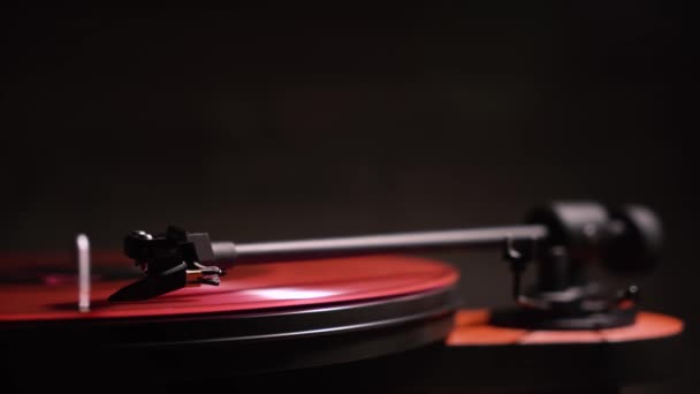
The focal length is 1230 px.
Depth estimate for the metal arm near (373, 245), please. In mm, please. Roughly is fine.
574 mm.
distance camera pixel (423, 2)
In mm, please. Roughly is fine.
805 mm.
How far back from the lens is pixel (447, 54), in mm? Roughly is fine.
812 mm.
How much distance separates the camera from pixel (465, 17), in mm? Roughly is fine.
811 mm.
Depth estimate for pixel (60, 139), please. In mm, please. Roughly is fine.
755 mm.
In the actual world, pixel (423, 2) is how far from the metal arm near (373, 245), in mm? Roughly is fine.
278 mm.
